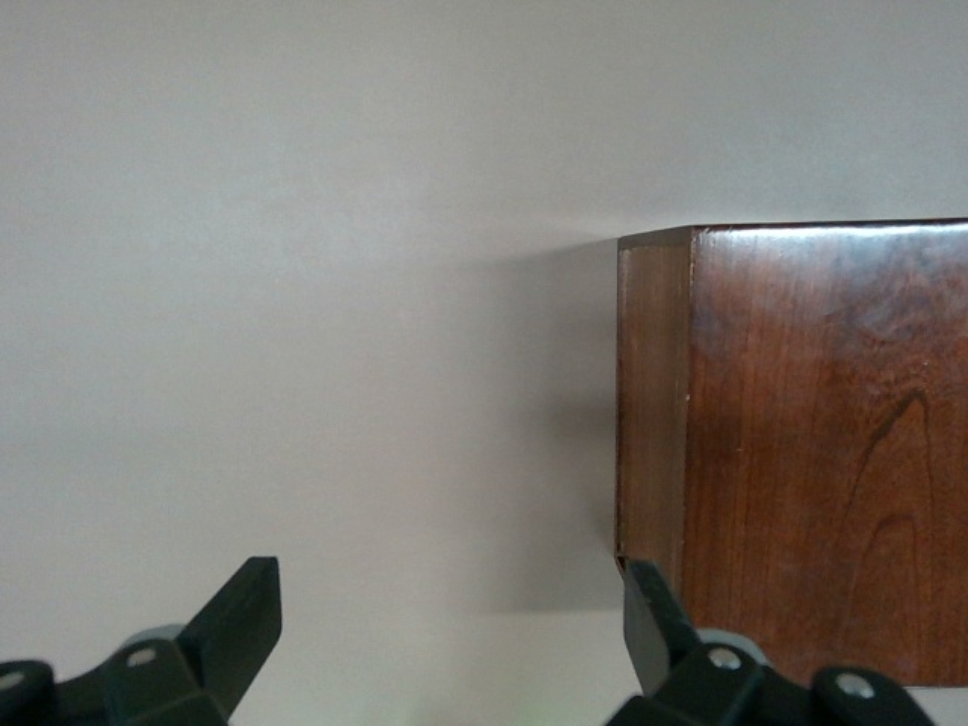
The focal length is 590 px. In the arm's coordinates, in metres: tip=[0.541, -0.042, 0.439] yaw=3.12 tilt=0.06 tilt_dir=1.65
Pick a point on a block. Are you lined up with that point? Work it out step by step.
Block: at (791, 487)
Spot straight below the gripper: (476, 368)
Gap right in the image ~ 0.222 m
Gap up in the image ~ -0.058 m
Image right, in the arm's axes = (cos(yaw), sin(yaw)) = (cos(3.12), sin(3.12)) = (-1.000, 0.022)
Image up, in the arm's axes = (-sin(yaw), cos(yaw)) = (-0.022, -1.000)
Move = gap right * image right + gap up * image up = 0.222 * (-1.000, 0.022) + (-0.058) * (-0.022, -1.000) = (-0.221, 0.063) m
Goal = tip + move = (0.541, -0.042) + (-0.221, 0.063) = (0.320, 0.021) m
Distance to move = sqrt((-0.221)**2 + 0.063**2) = 0.230 m
Lined up (within 0.02 m)? 0.230 >= 0.02, so no
